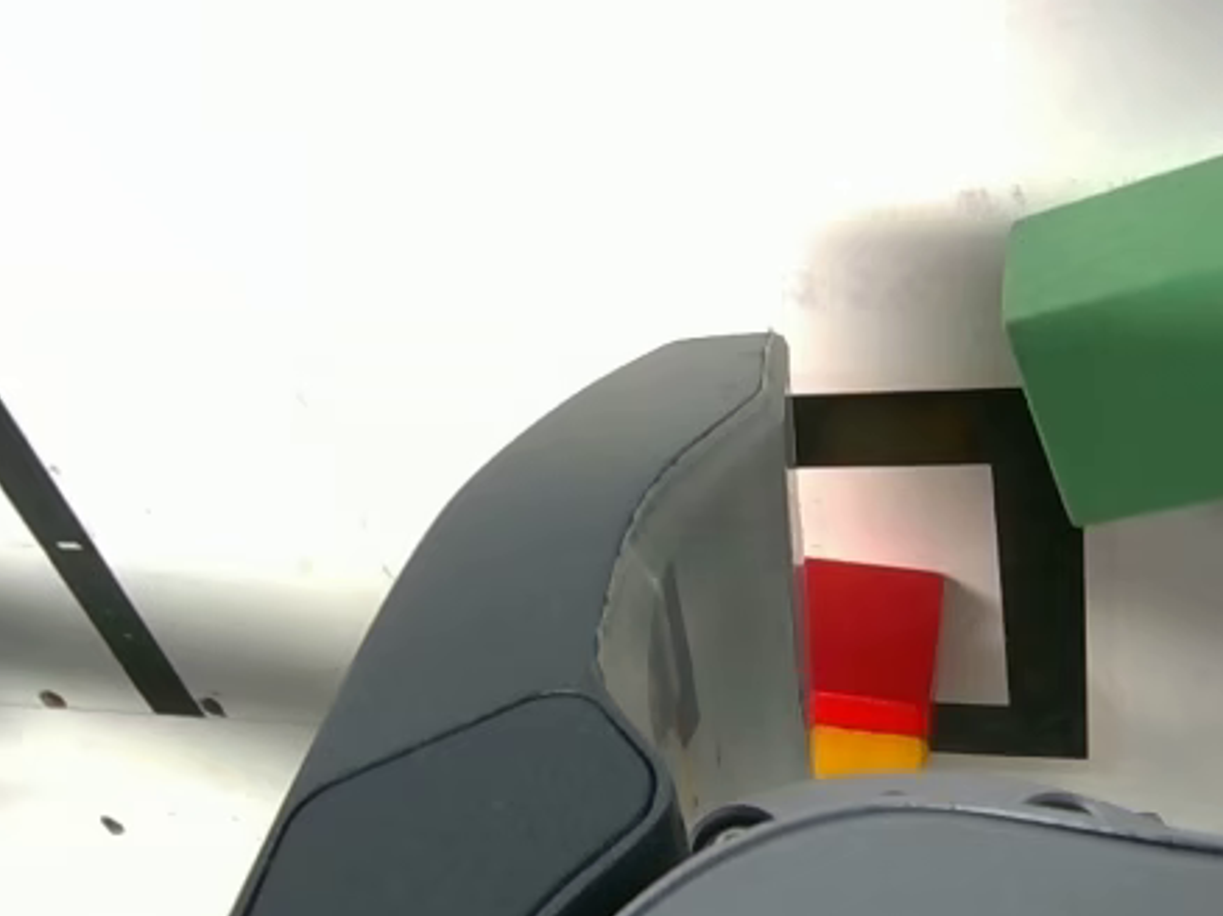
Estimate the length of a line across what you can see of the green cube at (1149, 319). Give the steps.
True size ≈ 5.4 cm
Edge pixels: (1120, 188), (1190, 501)
Size in the image = √((1190 − 1120)² + (501 − 188)²) = 321 px
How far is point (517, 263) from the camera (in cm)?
22.4
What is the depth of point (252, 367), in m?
0.255
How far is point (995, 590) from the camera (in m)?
0.244
